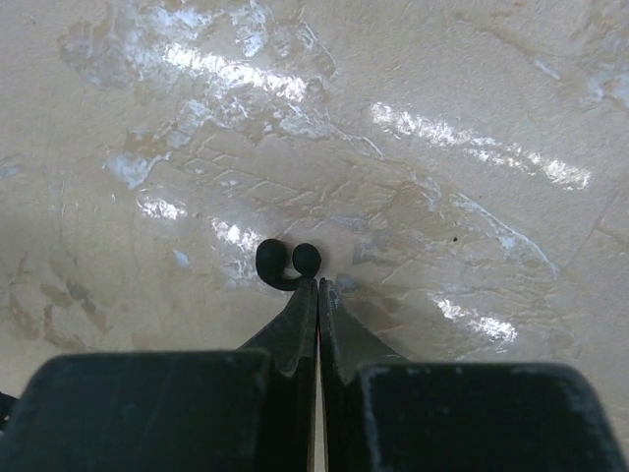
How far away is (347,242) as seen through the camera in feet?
0.536

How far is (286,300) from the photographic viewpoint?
0.565 ft

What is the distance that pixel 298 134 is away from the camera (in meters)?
0.160

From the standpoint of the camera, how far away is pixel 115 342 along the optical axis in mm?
192

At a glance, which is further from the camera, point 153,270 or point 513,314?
point 153,270

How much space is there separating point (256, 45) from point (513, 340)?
0.161m

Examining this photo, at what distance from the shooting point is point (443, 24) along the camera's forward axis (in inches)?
5.68

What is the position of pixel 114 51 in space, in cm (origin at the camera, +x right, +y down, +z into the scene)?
(-9.2, -8.4, 16.9)

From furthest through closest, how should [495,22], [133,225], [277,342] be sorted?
[133,225], [495,22], [277,342]

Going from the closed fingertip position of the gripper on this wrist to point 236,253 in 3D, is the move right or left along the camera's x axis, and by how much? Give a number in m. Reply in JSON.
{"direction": "left", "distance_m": 0.037}

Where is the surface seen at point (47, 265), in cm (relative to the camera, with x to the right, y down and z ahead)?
(-13.8, 1.2, 19.2)

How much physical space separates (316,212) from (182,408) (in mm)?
136

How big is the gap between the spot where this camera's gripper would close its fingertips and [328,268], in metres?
0.019

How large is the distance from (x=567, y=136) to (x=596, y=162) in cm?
1.4

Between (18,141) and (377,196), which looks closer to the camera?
(377,196)

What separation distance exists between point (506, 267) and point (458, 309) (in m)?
0.025

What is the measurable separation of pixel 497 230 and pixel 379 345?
0.092 m

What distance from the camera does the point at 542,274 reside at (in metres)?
0.152

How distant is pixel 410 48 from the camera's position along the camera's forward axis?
0.148 metres

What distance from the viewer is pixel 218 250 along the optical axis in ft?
0.572

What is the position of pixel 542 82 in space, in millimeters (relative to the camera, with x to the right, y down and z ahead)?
(81, -59, 142)

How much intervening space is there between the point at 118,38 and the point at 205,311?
0.416ft

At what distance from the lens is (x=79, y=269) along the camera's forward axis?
18.9 cm

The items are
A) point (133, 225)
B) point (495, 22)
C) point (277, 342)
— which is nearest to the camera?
point (277, 342)

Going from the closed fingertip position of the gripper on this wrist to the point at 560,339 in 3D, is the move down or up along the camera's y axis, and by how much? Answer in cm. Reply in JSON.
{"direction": "down", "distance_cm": 2.2}

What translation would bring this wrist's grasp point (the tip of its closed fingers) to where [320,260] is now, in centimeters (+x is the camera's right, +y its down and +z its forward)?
(0.1, -1.0, 1.3)

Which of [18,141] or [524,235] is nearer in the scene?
[524,235]
